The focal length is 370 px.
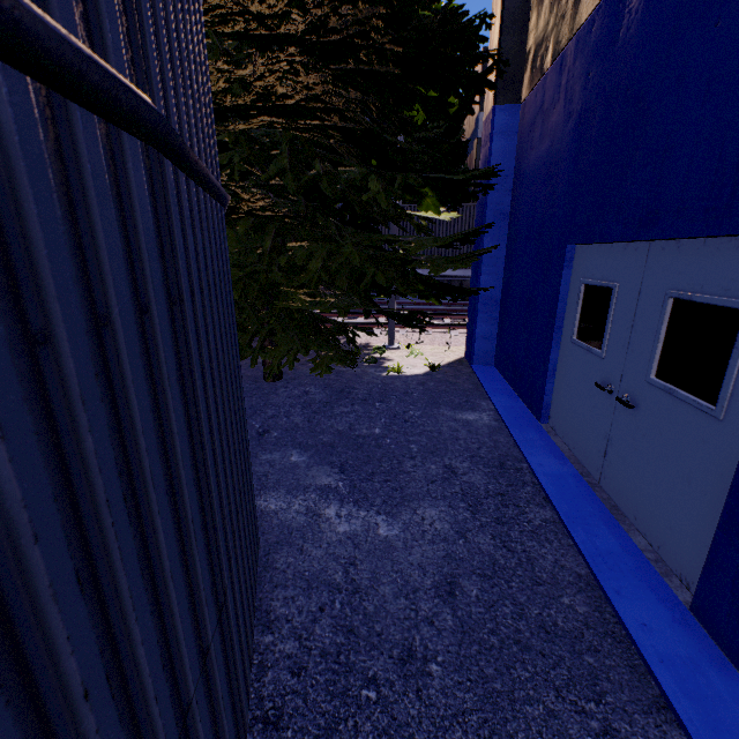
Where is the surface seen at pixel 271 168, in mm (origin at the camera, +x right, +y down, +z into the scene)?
(-1310, -2705, 4961)

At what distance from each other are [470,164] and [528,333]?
17.4 metres

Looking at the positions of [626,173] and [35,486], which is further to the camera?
[626,173]

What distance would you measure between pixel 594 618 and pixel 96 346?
3.32 meters

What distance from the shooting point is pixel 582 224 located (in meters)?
4.30

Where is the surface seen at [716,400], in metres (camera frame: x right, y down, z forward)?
(2.40, 0.21, 2.56)

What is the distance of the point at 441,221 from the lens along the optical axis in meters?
14.2

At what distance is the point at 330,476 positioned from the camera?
4234 mm

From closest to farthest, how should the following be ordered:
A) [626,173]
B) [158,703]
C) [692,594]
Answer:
1. [158,703]
2. [692,594]
3. [626,173]

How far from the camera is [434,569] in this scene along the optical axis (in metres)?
2.98

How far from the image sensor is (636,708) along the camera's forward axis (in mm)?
2070

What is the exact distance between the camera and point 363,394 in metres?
6.72

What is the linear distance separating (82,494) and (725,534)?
10.9 ft

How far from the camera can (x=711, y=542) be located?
241cm

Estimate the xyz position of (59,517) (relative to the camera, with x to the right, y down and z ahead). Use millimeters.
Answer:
(-584, 280, 696)

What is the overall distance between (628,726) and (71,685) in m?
2.69

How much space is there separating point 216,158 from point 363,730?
3372mm

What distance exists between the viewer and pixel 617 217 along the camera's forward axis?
360 centimetres

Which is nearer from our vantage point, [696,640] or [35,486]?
[35,486]

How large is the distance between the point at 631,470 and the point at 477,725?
8.39ft

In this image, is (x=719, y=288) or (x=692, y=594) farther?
(x=692, y=594)

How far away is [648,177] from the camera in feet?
10.3

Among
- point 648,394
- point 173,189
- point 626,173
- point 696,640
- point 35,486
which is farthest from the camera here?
point 626,173
